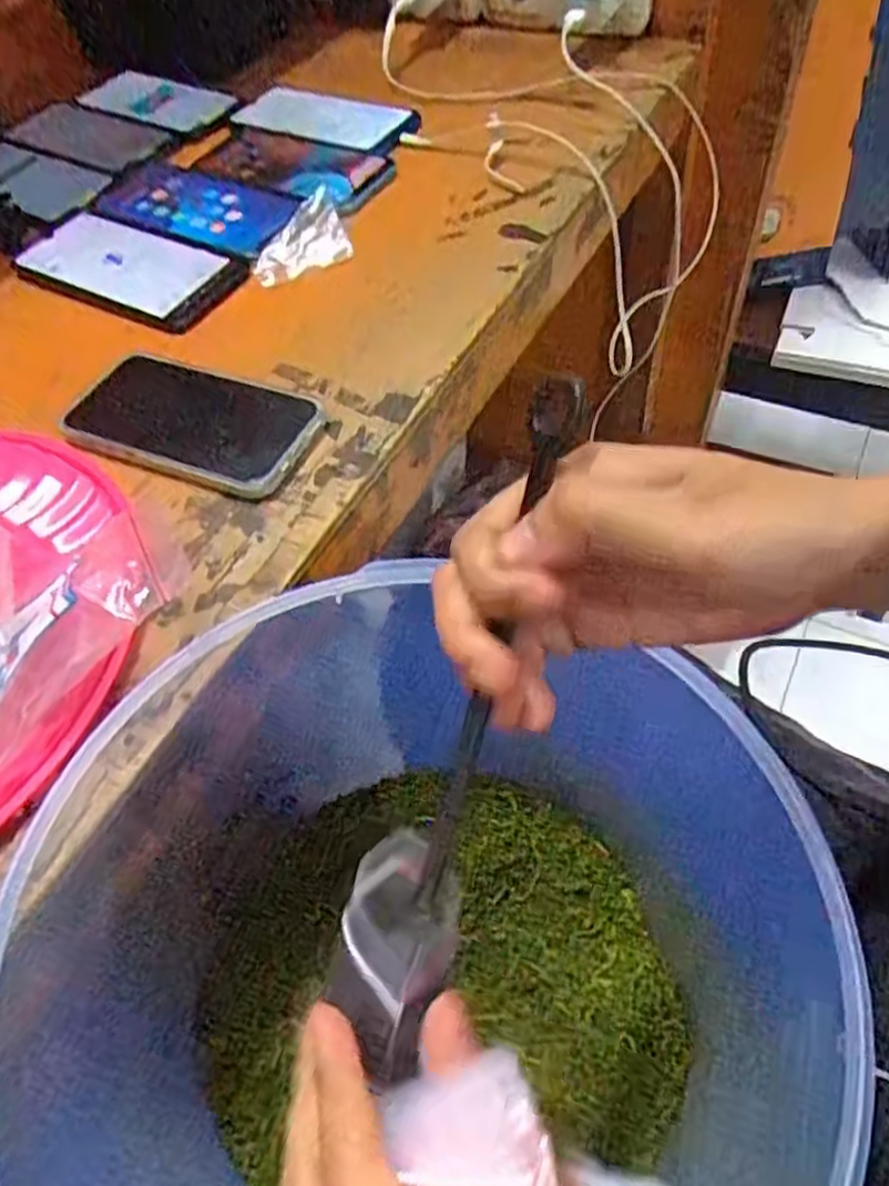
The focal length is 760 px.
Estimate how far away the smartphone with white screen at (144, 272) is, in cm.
53.2
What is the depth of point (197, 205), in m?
0.56
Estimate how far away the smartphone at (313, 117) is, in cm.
63.8
